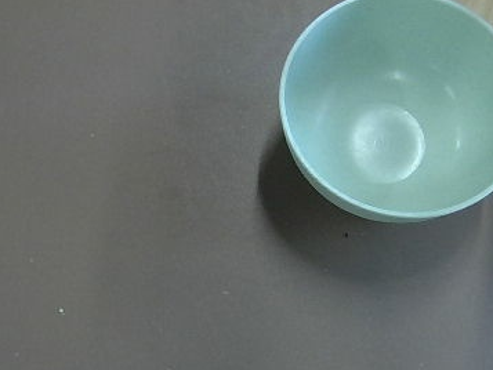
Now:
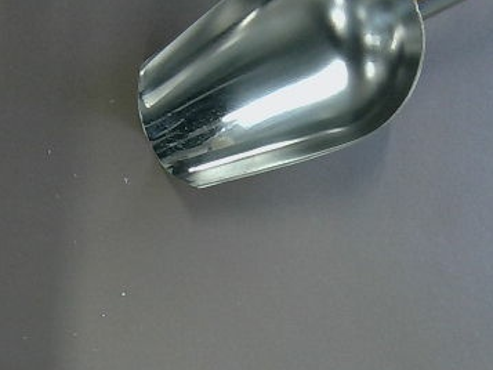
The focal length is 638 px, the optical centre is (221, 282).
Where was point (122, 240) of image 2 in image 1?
out of view
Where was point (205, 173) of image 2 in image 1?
out of view
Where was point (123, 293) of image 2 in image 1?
out of view
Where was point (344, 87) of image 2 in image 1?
out of view
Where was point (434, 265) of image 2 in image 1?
out of view
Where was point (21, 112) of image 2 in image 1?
out of view
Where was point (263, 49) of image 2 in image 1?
out of view
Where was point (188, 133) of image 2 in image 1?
out of view
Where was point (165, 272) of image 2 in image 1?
out of view
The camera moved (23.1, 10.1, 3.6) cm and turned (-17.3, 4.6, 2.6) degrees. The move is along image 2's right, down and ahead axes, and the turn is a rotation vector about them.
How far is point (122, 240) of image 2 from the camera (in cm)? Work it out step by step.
In image 1: out of view, so can't triangulate
Estimated depth ≈ 35.4 cm
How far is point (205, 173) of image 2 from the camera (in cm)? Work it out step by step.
In image 1: out of view, so can't triangulate
Estimated depth ≈ 34.4 cm
